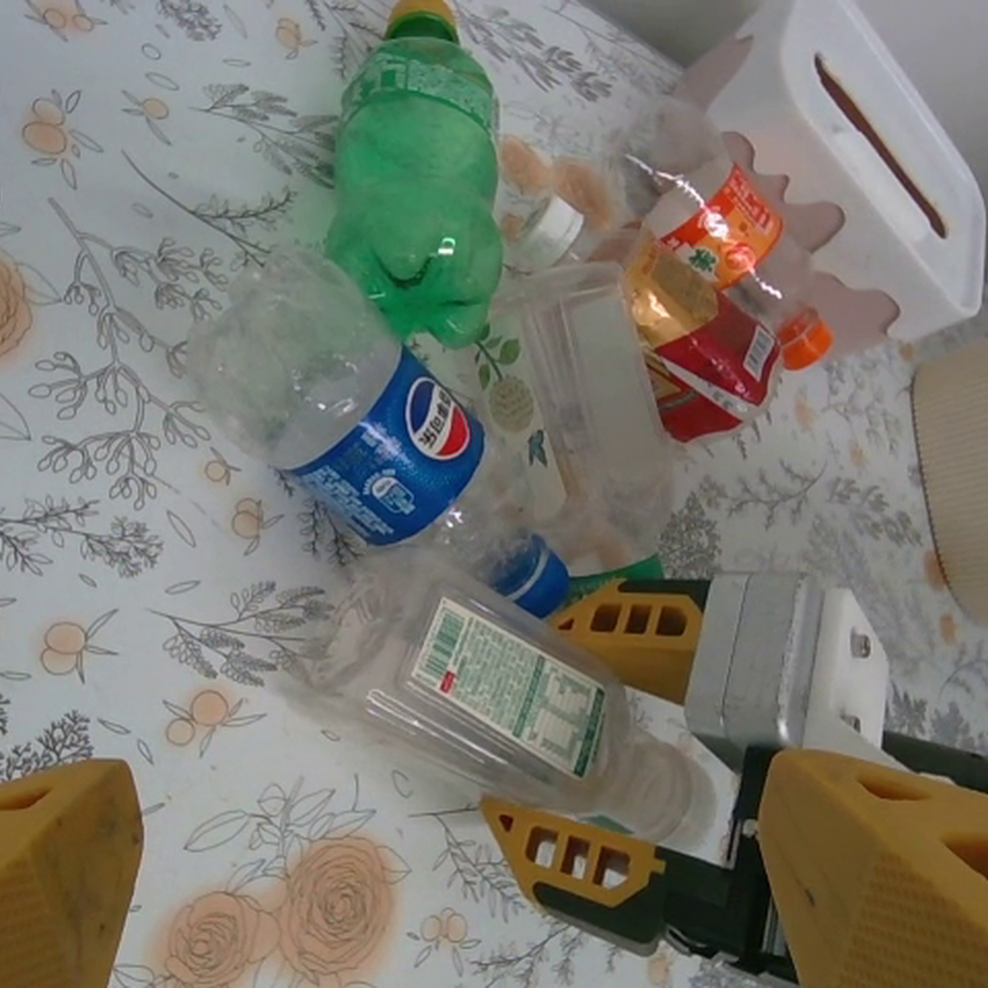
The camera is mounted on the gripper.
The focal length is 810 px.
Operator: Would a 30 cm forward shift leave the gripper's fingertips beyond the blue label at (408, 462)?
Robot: yes
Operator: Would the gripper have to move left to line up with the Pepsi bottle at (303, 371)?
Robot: yes
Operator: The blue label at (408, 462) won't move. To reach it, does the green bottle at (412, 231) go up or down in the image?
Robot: down
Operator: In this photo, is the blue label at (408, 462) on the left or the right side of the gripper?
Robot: left
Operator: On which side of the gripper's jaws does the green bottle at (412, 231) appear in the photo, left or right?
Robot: left
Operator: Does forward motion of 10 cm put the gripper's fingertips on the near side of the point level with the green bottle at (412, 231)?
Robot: yes
